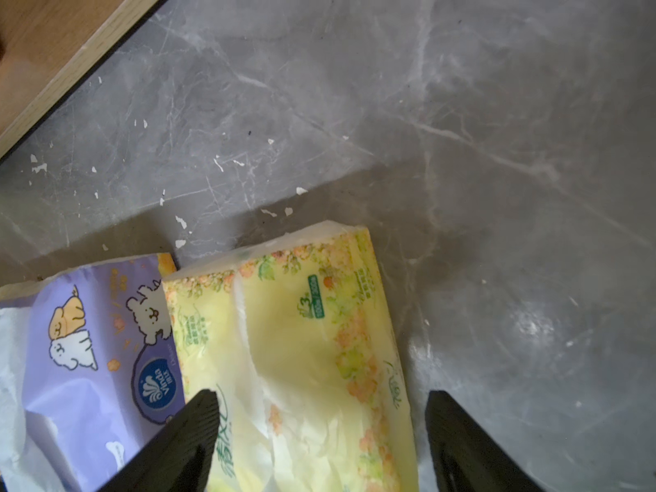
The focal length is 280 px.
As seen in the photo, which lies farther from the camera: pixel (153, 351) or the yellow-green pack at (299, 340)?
Pixel (153, 351).
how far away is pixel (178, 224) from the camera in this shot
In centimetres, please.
18.3 centimetres.
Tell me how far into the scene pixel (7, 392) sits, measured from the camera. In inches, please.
5.3 inches.
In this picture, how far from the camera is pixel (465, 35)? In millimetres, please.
119 millimetres.
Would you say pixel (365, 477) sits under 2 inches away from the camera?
No.
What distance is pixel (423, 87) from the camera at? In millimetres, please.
126 millimetres.
